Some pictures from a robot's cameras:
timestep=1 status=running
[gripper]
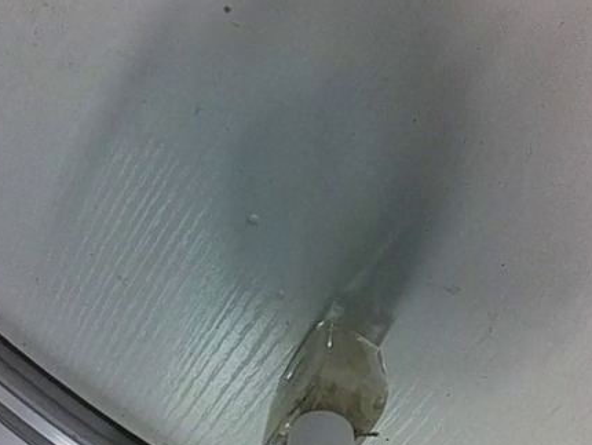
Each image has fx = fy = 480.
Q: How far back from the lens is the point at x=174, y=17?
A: roughly 12.6 centimeters
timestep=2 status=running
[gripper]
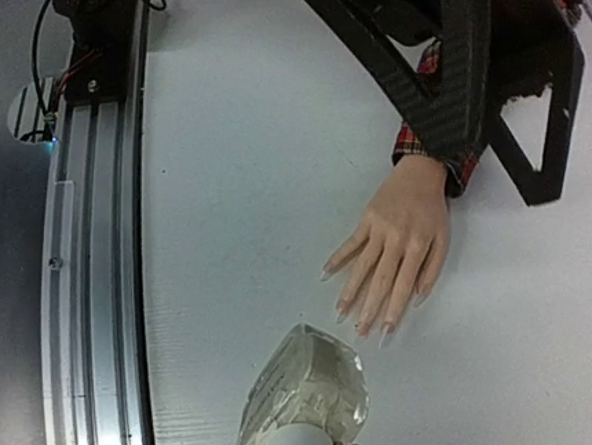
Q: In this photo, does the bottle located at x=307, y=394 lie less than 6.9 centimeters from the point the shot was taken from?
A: nope
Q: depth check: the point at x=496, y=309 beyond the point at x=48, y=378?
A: yep
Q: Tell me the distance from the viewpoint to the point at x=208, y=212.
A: roughly 44.4 centimeters
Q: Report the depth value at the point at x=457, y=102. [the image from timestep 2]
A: roughly 11.4 centimeters
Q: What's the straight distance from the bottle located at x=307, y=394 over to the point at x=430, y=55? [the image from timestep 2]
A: roughly 49.1 centimeters
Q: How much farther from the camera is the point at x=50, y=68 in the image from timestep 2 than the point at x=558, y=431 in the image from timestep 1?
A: 35.1 centimeters
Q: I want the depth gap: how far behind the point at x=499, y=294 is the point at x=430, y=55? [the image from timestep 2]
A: roughly 6.8 centimeters
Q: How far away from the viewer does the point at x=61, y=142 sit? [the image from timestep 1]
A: roughly 13.6 centimeters
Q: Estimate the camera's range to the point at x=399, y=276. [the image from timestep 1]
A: roughly 13.5 centimeters
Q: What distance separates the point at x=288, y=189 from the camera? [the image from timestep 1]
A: roughly 13.3 centimeters
